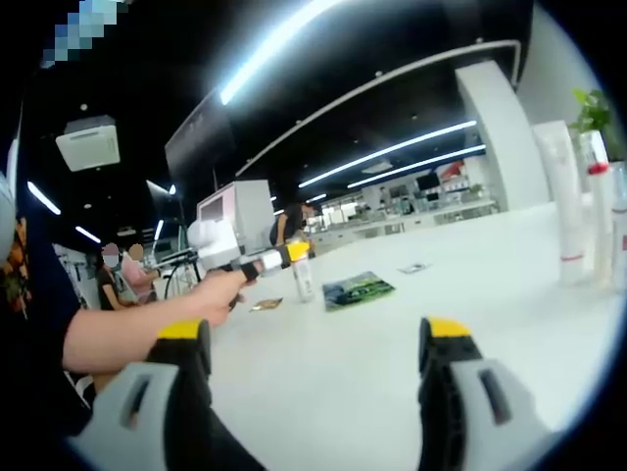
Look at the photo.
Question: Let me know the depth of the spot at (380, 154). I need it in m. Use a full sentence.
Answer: Looking through the camera, the spot at (380, 154) is about 4.55 meters away.

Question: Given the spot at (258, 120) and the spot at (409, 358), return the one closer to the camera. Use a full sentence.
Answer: Between the spot at (258, 120) and the spot at (409, 358), the one that comes first in depth is the spot at (409, 358).

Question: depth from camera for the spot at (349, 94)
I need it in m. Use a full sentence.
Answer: In this image, the depth of the spot at (349, 94) is roughly 2.48 meters.

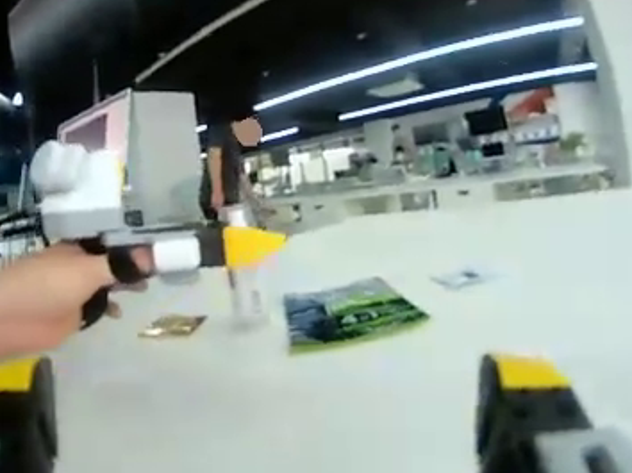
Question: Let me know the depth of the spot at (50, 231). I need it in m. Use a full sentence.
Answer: Looking through the camera, the spot at (50, 231) is about 0.22 meters away.

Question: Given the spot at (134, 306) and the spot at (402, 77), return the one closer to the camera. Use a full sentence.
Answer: Between the spot at (134, 306) and the spot at (402, 77), the one that comes first in depth is the spot at (134, 306).

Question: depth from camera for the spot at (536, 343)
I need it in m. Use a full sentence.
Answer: In this image, the depth of the spot at (536, 343) is roughly 0.23 meters.

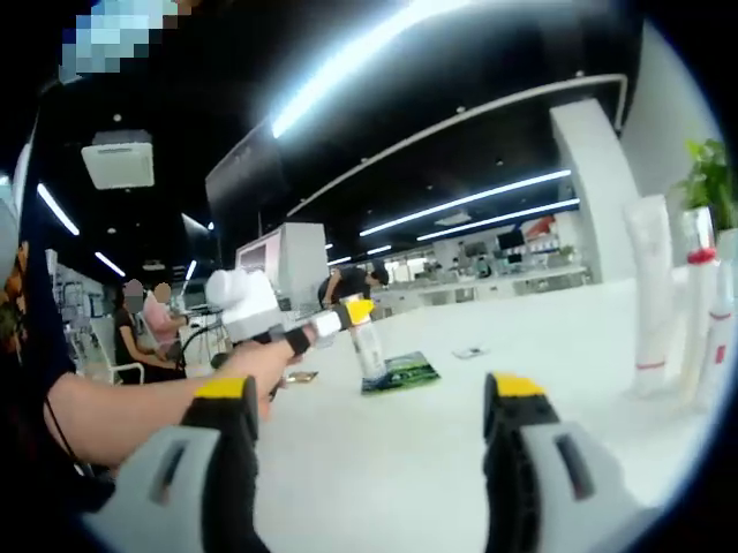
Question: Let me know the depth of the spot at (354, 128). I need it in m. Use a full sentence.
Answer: Looking through the camera, the spot at (354, 128) is about 2.57 meters away.

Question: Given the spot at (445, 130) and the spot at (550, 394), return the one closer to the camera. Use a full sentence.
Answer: Between the spot at (445, 130) and the spot at (550, 394), the one that comes first in depth is the spot at (550, 394).

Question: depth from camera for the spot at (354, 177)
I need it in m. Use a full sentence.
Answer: In this image, the depth of the spot at (354, 177) is roughly 3.83 meters.

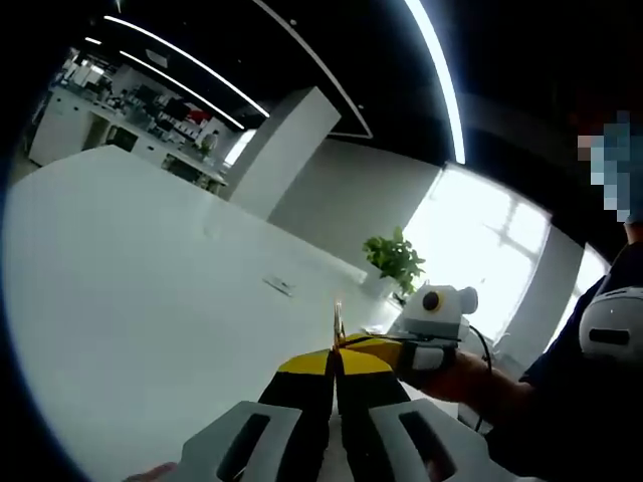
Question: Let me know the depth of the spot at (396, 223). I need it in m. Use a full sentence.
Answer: Looking through the camera, the spot at (396, 223) is about 2.65 meters away.

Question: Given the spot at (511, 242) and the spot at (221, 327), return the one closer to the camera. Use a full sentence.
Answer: Between the spot at (511, 242) and the spot at (221, 327), the one that comes first in depth is the spot at (221, 327).

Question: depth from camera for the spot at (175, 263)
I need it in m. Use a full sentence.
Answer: In this image, the depth of the spot at (175, 263) is roughly 0.24 meters.

